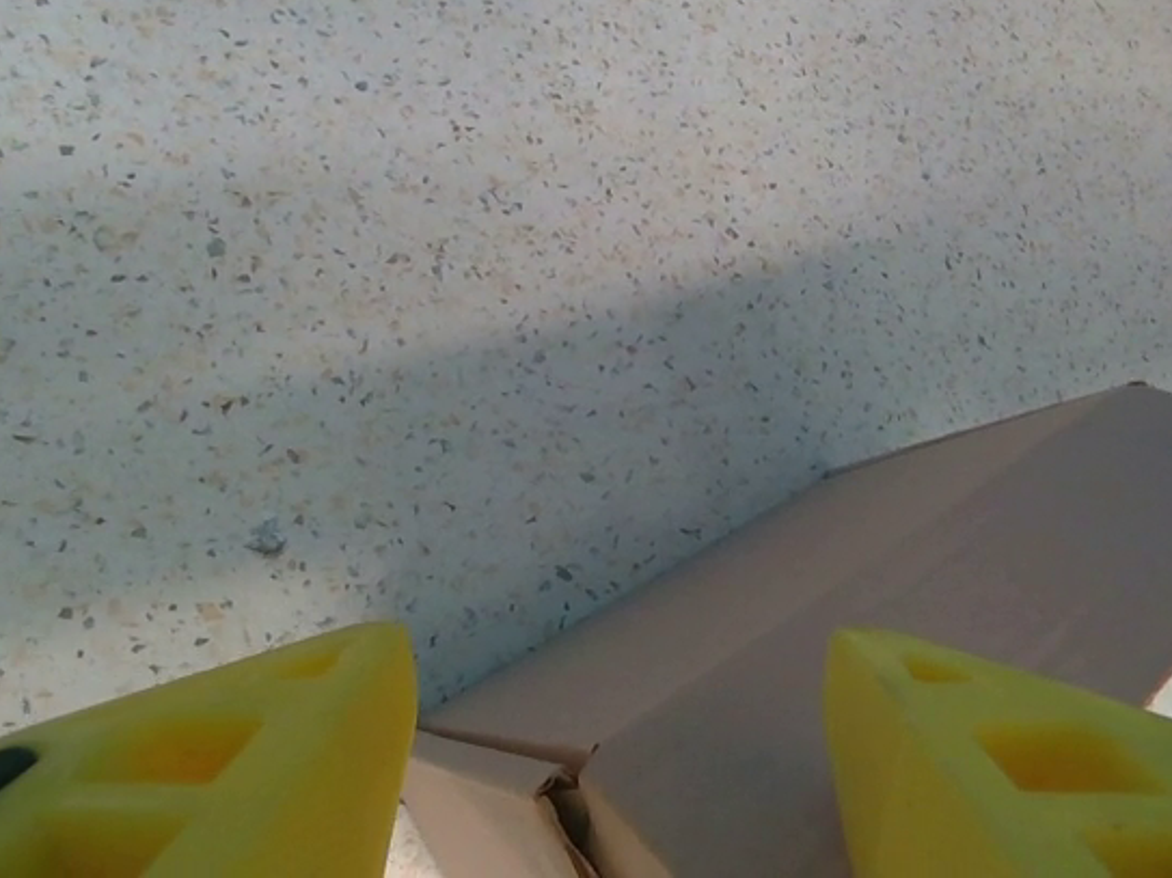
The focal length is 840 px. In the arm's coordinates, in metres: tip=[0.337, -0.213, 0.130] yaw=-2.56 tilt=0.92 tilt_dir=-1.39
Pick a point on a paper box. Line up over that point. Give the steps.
Paper box: at (952, 533)
Where the gripper would land: (388, 667)
Error right in the picture ~ 0.076 m
Error up in the picture ~ 0.022 m
Picture right, in the arm's axes = (cos(yaw), sin(yaw)) = (cos(-2.56), sin(-2.56)) = (-0.836, -0.549)
Picture up, in the arm's axes = (-sin(yaw), cos(yaw)) = (0.549, -0.836)
Move = error right * picture right + error up * picture up = 0.076 * (-0.836, -0.549) + 0.022 * (0.549, -0.836) = (-0.051, -0.060) m
New position = tip + move = (0.337, -0.213) + (-0.051, -0.060) = (0.286, -0.273) m
Distance to move = sqrt((-0.051)**2 + (-0.060)**2) = 0.079 m
Lined up before moving (within 0.02 m)? 0.079 >= 0.02, so no
